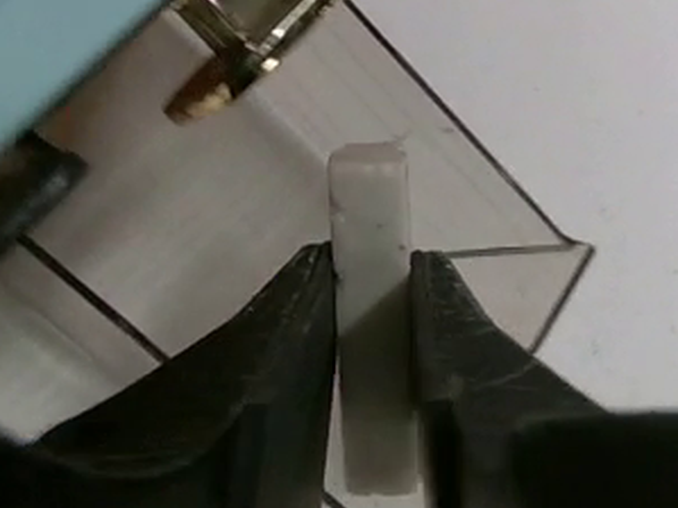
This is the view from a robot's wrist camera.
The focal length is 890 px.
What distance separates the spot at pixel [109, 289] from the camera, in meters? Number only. 0.218
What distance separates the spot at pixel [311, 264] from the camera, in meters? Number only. 0.135
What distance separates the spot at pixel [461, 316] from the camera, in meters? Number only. 0.115
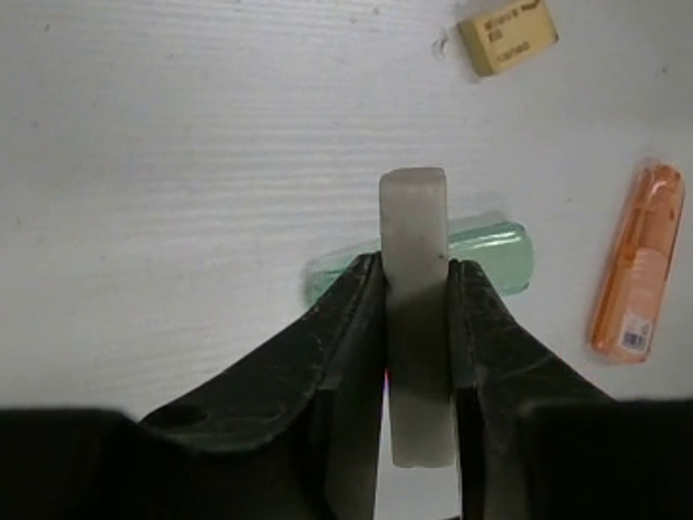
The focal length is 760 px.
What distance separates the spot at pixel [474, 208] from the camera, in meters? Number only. 0.284
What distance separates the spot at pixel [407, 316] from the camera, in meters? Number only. 0.135
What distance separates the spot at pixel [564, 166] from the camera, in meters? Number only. 0.296
